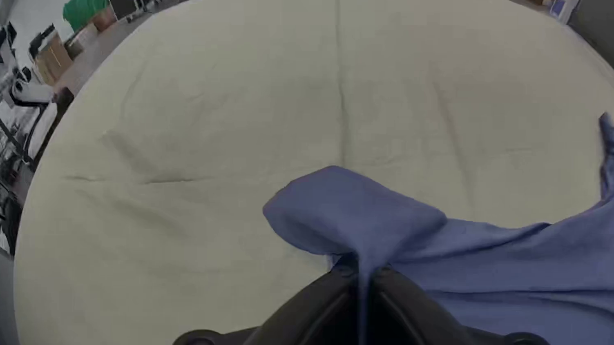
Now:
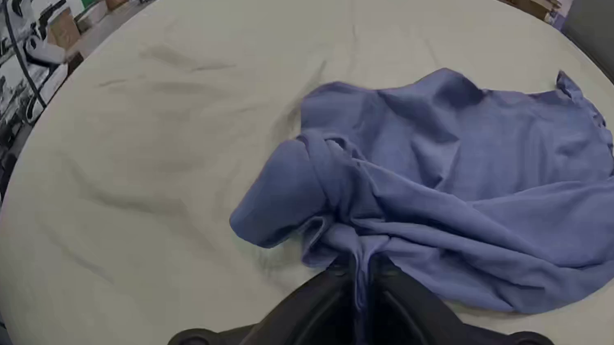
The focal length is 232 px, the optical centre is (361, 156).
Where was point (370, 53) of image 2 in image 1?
[369, 142]
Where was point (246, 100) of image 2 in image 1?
[218, 250]
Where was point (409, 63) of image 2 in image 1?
[424, 153]
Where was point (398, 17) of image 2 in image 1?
[401, 56]
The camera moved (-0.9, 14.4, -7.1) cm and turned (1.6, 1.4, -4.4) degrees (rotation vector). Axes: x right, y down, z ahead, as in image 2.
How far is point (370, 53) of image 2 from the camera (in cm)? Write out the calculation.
Same point in image 1: (369, 142)
Lens distortion: too large to triangulate
Depth by eye ~ 31.9 cm
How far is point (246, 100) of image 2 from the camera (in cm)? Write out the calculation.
Same point in image 1: (218, 250)
Lens distortion: too large to triangulate
Depth by eye ~ 24.0 cm
